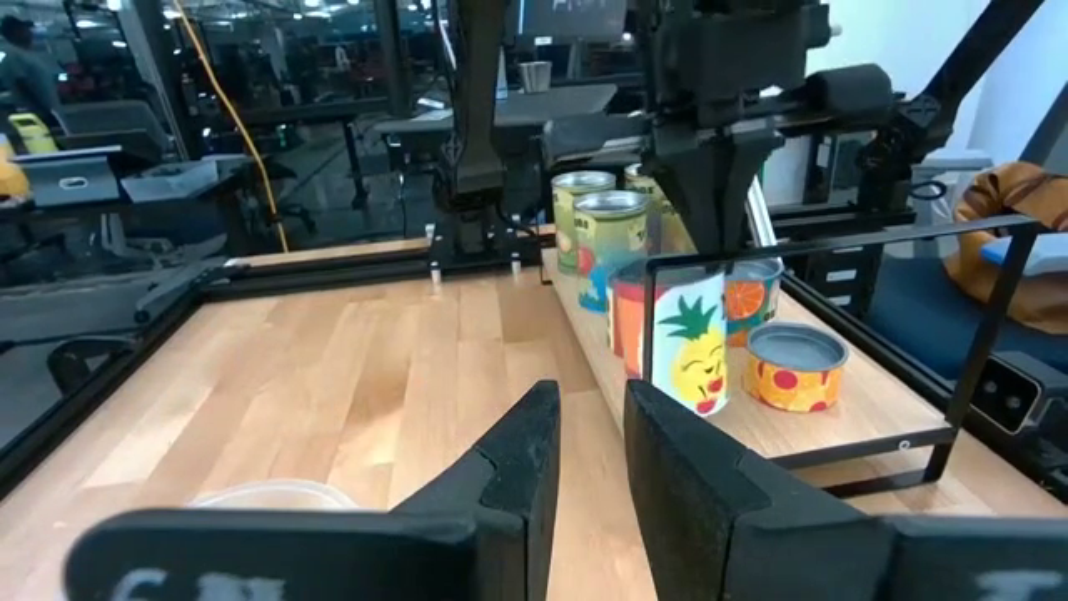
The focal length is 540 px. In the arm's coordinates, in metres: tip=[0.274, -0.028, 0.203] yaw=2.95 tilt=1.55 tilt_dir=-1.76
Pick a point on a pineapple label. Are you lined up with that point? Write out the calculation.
Pineapple label: pixel (688, 311)
Going straight down, the gripper lands: below the picture
Gap right in the picture ~ 0.069 m
Gap up in the picture ~ 0.181 m
Picture right, in the arm's axes = (cos(yaw), sin(yaw)) = (cos(2.95), sin(2.95)) = (-0.982, 0.190)
Picture up, in the arm's axes = (-sin(yaw), cos(yaw)) = (-0.190, -0.982)
Move = gap right * picture right + gap up * picture up = 0.069 * (-0.982, 0.190) + 0.181 * (-0.190, -0.982) = (-0.102, -0.165) m
Goal = tip + move = (0.274, -0.028) + (-0.102, -0.165) = (0.172, -0.193) m
Distance to move = sqrt((-0.102)**2 + (-0.165)**2) = 0.194 m
Lined up (within 0.02 m)? 0.194 >= 0.02, so no
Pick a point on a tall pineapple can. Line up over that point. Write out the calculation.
Tall pineapple can: pixel (670, 234)
Going straight down, the gripper lands: below the picture
Gap right in the picture ~ 0.111 m
Gap up in the picture ~ 0.411 m
Picture right, in the arm's axes = (cos(yaw), sin(yaw)) = (cos(2.95), sin(2.95)) = (-0.982, 0.190)
Picture up, in the arm's axes = (-sin(yaw), cos(yaw)) = (-0.190, -0.982)
Move = gap right * picture right + gap up * picture up = 0.111 * (-0.982, 0.190) + 0.411 * (-0.190, -0.982) = (-0.187, -0.383) m
Goal = tip + move = (0.274, -0.028) + (-0.187, -0.383) = (0.087, -0.411) m
Distance to move = sqrt((-0.187)**2 + (-0.383)**2) = 0.426 m
Lined up before the move (within 0.02 m)? 0.426 >= 0.02, so no
